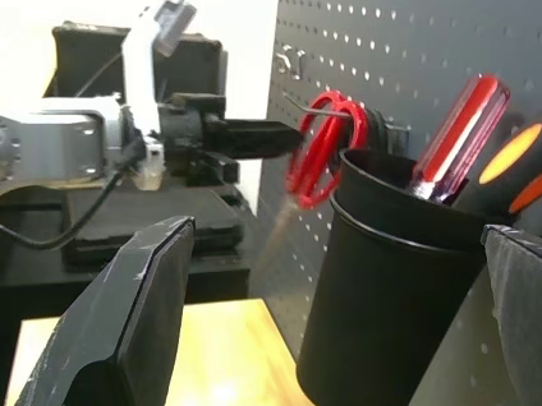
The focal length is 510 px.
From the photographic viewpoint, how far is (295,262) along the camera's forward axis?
566 mm

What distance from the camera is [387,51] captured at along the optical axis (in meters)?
0.380

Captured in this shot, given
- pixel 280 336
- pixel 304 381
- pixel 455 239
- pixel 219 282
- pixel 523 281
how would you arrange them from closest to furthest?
pixel 523 281 → pixel 455 239 → pixel 304 381 → pixel 280 336 → pixel 219 282

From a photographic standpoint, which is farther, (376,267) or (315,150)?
(315,150)

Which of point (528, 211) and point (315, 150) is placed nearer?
point (528, 211)

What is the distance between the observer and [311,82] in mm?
521

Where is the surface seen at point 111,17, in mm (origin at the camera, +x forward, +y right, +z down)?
(1794, -551, -646)

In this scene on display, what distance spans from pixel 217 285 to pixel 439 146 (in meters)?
0.757

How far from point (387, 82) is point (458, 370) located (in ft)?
0.692

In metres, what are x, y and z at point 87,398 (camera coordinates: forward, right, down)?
(0.082, -0.029, 0.032)

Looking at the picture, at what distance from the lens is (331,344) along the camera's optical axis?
233mm

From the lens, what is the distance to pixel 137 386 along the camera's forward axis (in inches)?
3.59

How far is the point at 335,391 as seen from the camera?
0.774 ft

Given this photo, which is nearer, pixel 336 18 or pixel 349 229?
pixel 349 229

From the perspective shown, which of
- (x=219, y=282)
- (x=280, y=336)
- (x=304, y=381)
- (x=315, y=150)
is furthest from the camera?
(x=219, y=282)

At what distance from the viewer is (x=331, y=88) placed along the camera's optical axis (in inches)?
18.61

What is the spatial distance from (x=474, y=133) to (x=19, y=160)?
28.7 centimetres

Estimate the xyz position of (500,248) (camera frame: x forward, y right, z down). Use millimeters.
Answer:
(107, 50, 10)

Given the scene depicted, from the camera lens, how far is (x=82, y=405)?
0.081 metres

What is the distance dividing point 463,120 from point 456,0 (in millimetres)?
104

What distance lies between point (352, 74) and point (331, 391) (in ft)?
0.934

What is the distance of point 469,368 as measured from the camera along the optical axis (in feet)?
0.968

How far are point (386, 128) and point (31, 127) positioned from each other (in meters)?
0.239
